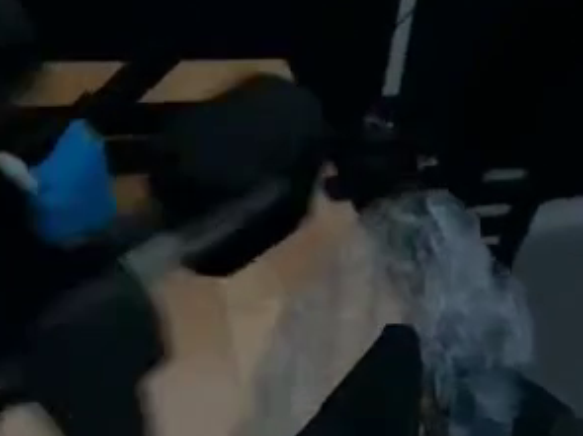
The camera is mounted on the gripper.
So how far away from us is point <404, 143> in this picture? Estimated at 23.0 in.
How far is point <240, 182> from where the picture was taken? It's about 6.1 in away.
Need depth of point <123, 277> from the camera. 5.7 in from the camera.
Is point <305, 186> or point <538, 318> the nearer one? It's point <305, 186>.
